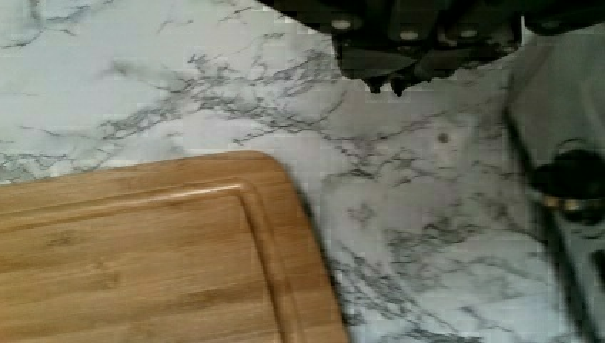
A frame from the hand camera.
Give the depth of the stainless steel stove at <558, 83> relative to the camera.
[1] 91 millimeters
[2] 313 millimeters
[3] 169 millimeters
[3] 169 millimeters
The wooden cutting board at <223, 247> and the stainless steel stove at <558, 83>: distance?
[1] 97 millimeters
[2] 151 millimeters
[2] 151 millimeters
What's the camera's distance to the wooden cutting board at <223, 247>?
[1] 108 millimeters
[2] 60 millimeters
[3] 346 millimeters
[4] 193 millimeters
[4] 193 millimeters
